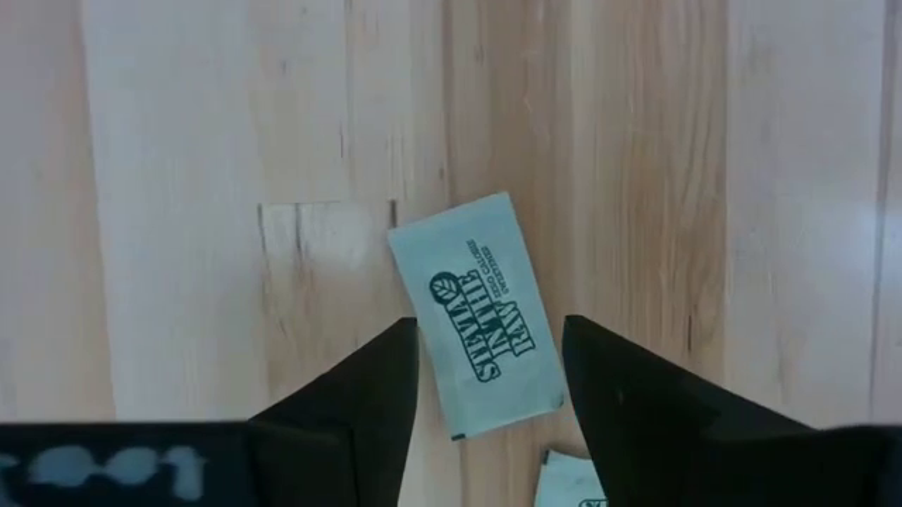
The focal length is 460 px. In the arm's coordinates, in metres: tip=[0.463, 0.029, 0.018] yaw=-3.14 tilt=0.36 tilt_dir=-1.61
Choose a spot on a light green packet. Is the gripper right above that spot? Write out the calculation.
Light green packet: pixel (461, 258)
Going straight down, the gripper lands at: (490, 327)
Offset right in the picture ≈ -0.008 m
Offset up in the picture ≈ 0.019 m
Picture right, in the arm's axes = (cos(yaw), sin(yaw)) = (cos(-3.14), sin(-3.14)) = (-1.000, -0.002)
Picture up, in the arm's axes = (-sin(yaw), cos(yaw)) = (0.002, -1.000)
Move = offset right × picture right + offset up × picture up = -0.008 × (-1.000, -0.002) + 0.019 × (0.002, -1.000) = (0.008, -0.019) m
Target = tip + move = (0.463, 0.029) + (0.008, -0.019) = (0.471, 0.010) m
Distance to move = √(0.008² + (-0.019)²) = 0.021 m
Lined up (within 0.02 m)? 0.021 ≥ 0.02, so no
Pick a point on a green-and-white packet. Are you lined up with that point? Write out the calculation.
Green-and-white packet: pixel (568, 479)
Going straight down, the gripper lands at: (490, 327)
Offset right in the picture ≈ 0.023 m
Offset up in the picture ≈ -0.044 m
Picture right, in the arm's axes = (cos(yaw), sin(yaw)) = (cos(-3.14), sin(-3.14)) = (-1.000, -0.002)
Picture up, in the arm's axes = (-sin(yaw), cos(yaw)) = (0.002, -1.000)
Move = offset right × picture right + offset up × picture up = 0.023 × (-1.000, -0.002) + (-0.044) × (0.002, -1.000) = (-0.023, 0.044) m
Target = tip + move = (0.463, 0.029) + (-0.023, 0.044) = (0.440, 0.073) m
Distance to move = √((-0.023)² + 0.044²) = 0.050 m
Lined up (within 0.02 m)? 0.050 ≥ 0.02, so no
